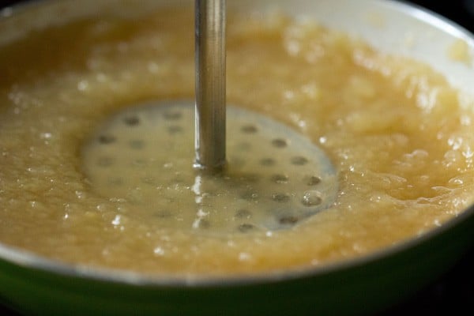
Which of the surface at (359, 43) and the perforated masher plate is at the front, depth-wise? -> perforated masher plate
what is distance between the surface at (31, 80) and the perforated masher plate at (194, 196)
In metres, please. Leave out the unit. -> 0.109
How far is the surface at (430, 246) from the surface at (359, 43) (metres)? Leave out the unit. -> 0.166
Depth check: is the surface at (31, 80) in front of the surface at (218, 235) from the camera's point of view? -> no
